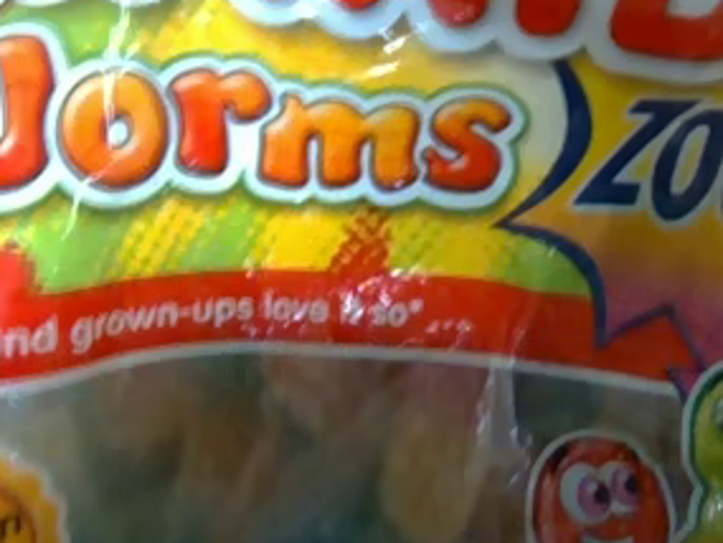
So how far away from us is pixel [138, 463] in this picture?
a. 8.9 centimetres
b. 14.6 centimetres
a.
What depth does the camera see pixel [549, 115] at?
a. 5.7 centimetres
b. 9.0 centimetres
b.
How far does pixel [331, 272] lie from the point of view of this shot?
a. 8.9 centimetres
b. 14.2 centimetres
a.
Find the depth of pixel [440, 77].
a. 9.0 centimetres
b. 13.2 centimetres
a.
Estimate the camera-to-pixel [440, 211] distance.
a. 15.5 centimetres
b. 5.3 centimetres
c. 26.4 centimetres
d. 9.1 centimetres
d.
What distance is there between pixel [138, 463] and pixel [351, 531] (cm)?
2.4 centimetres.
